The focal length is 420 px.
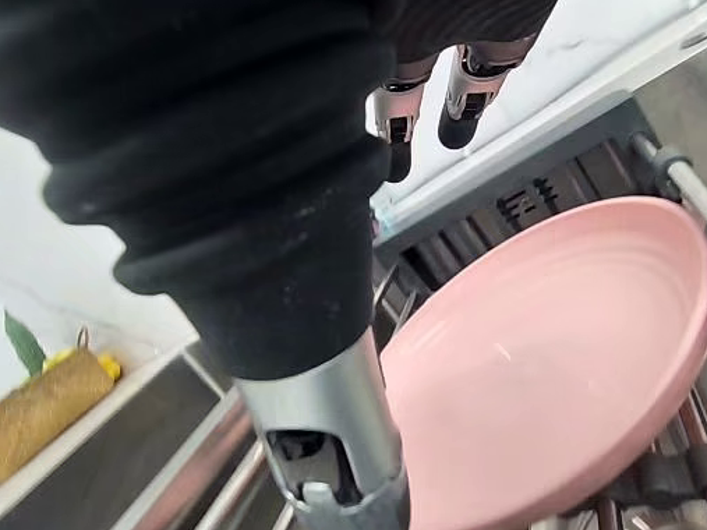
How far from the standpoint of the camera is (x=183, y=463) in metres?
0.25

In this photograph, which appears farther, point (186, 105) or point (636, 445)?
point (636, 445)

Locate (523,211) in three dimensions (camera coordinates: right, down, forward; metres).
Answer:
(0.149, -0.047, 0.392)

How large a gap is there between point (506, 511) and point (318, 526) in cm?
11.7

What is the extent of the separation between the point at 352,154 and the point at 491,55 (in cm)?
10.7

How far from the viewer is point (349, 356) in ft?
0.21

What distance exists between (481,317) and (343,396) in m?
0.23

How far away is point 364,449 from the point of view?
69 mm

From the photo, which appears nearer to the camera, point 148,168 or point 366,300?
point 148,168

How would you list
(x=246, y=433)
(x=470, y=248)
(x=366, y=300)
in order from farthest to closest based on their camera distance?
(x=470, y=248), (x=246, y=433), (x=366, y=300)

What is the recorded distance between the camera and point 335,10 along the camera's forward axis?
49mm

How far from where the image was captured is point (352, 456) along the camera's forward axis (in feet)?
0.23

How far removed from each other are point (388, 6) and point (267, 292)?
0.128ft

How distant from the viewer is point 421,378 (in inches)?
11.83

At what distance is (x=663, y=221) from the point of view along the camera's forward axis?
0.691 ft

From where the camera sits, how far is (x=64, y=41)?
0.124ft

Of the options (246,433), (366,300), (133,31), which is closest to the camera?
(133,31)

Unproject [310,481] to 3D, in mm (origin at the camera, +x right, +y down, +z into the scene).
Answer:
(-7, 35, 68)

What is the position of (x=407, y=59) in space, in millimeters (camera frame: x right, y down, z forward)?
(12, -44, 94)

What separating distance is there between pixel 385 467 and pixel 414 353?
255mm

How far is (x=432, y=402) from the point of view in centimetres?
27.7

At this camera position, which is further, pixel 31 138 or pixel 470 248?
pixel 470 248
